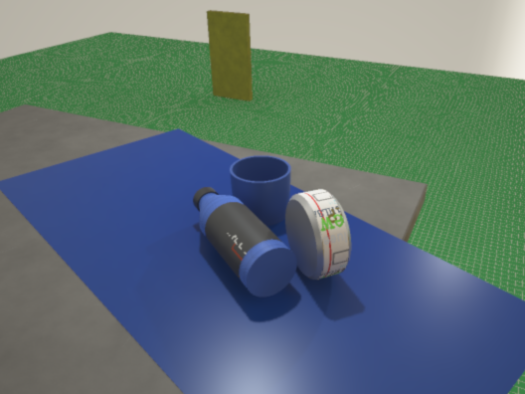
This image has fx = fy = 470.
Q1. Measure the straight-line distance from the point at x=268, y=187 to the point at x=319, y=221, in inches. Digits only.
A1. 5

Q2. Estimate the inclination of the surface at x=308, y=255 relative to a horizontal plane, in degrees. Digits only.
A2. 90

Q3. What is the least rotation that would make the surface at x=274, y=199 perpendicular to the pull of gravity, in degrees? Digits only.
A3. 87

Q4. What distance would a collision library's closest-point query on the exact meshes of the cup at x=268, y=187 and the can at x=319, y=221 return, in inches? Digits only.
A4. 2

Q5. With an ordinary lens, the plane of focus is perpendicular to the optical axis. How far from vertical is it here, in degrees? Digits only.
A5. 30

